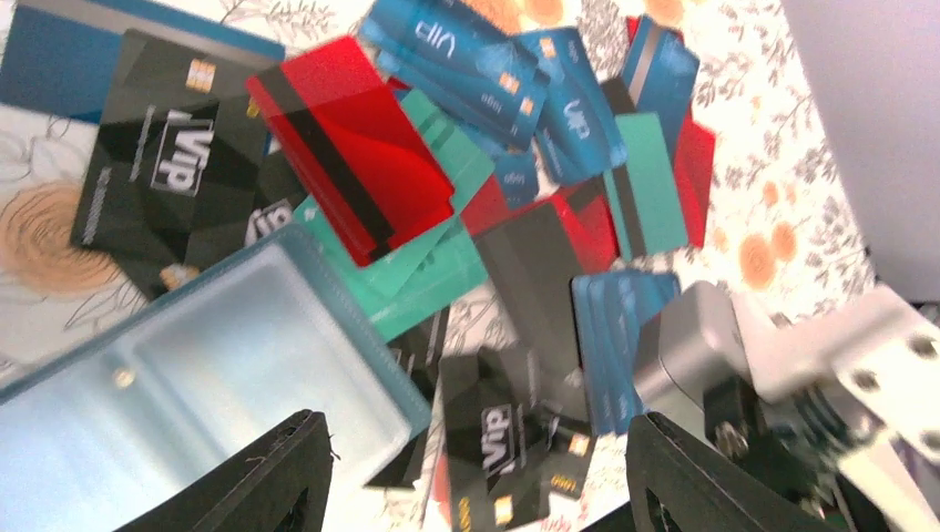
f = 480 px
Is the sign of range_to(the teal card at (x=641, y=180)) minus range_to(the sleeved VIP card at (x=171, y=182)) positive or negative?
positive
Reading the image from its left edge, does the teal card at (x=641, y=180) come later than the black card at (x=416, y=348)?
yes
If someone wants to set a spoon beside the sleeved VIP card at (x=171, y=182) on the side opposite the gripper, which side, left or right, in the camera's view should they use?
left
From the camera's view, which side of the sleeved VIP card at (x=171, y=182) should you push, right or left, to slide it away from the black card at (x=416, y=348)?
right
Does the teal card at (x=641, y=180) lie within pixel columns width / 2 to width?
yes
